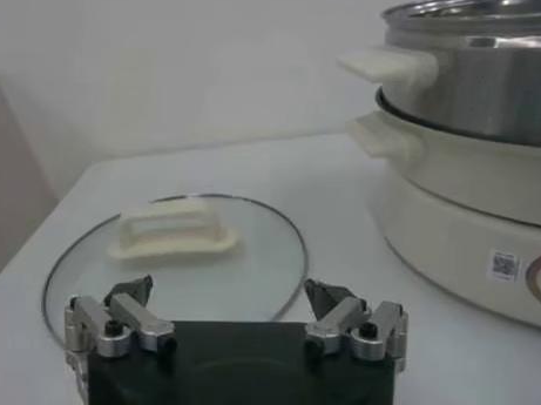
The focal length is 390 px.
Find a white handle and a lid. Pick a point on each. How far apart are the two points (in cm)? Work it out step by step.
White handle: pixel (173, 227), depth ≈ 41.6 cm
Lid: pixel (217, 247), depth ≈ 39.5 cm
Offset across the image ≈ 5.1 cm
Depth offset = 41.6 - 39.5 = 2.1 cm
Distance = √(offset across the image² + depth offset²) = √(5.1² + 2.1²) = 5.5 cm
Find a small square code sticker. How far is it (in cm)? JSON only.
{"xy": [504, 261], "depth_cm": 27.0}
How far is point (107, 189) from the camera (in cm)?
62.1
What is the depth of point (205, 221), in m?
0.404
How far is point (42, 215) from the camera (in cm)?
81.6
